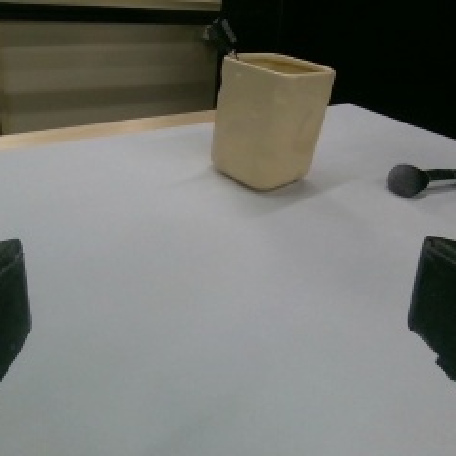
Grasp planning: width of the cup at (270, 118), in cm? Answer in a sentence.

Side to side, the width of the cup at (270, 118) is about 9.6 cm.

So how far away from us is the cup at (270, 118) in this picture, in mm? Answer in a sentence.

The cup at (270, 118) sits 346 mm from the camera.

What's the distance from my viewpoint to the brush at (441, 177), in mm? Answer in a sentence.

The distance from the camera to the brush at (441, 177) is 422 mm.

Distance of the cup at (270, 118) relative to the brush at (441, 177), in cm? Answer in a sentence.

Measured in 3D, the distance from the brush at (441, 177) to the cup at (270, 118) is 21.1 cm.

